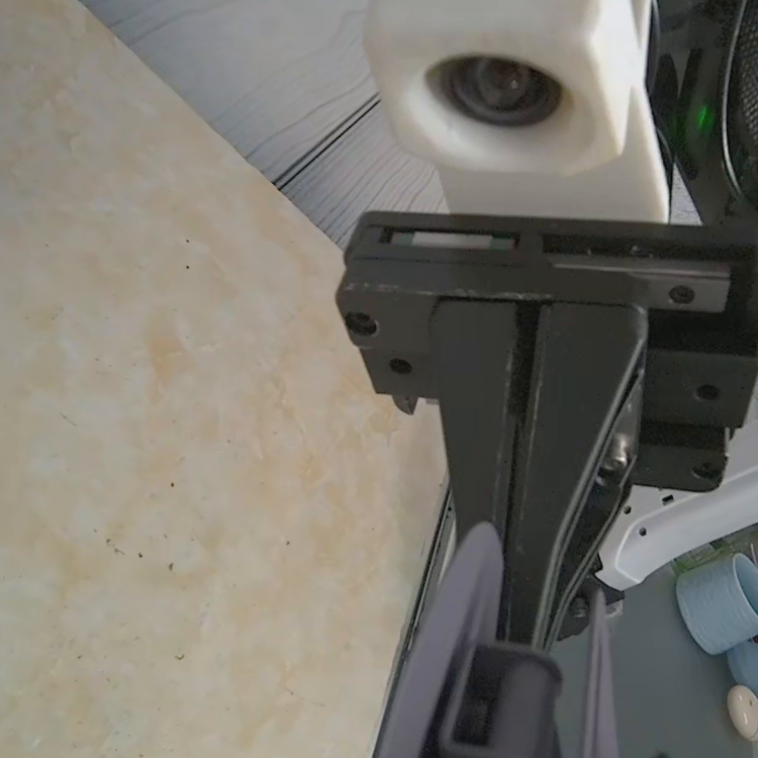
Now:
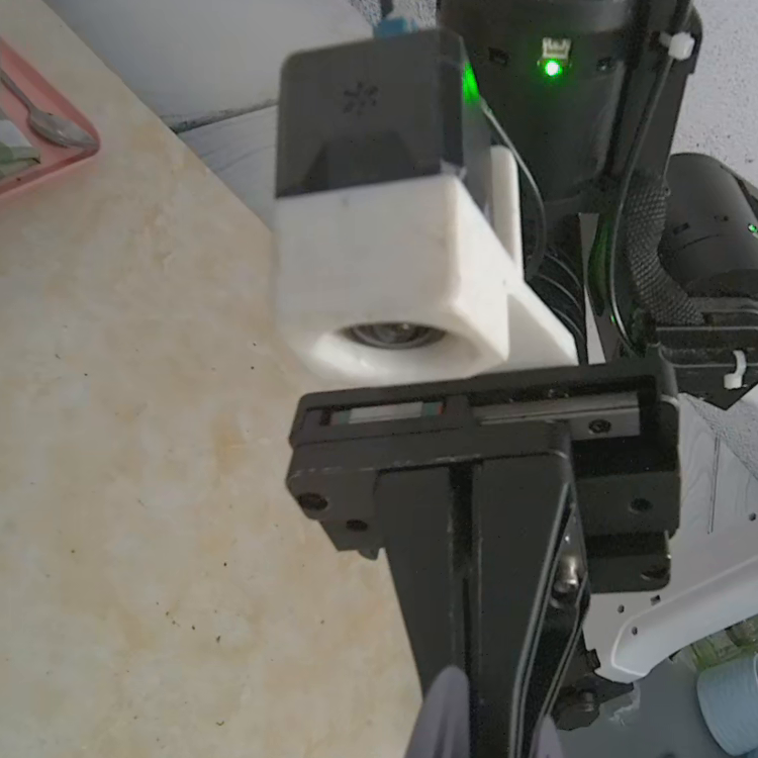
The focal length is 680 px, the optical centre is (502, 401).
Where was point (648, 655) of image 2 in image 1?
[651, 557]
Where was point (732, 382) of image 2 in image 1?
moved
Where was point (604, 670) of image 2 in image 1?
[606, 573]
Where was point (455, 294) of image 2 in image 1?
moved
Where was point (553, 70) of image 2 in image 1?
moved
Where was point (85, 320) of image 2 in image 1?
out of view
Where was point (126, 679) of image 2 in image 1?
[66, 615]
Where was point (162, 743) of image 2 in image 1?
[114, 681]
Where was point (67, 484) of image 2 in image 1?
out of view
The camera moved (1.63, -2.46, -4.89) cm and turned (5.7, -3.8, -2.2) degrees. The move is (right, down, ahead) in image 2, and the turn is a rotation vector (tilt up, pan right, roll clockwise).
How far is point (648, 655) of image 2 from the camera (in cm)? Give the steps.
Match in image 1: (651, 557)
Lens distortion: small, but non-square pixels can throw off triangulation
Estimated depth ≈ 49.3 cm
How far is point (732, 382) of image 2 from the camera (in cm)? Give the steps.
Match in image 1: it moved, so can't triangulate
Estimated depth ≈ 22.8 cm
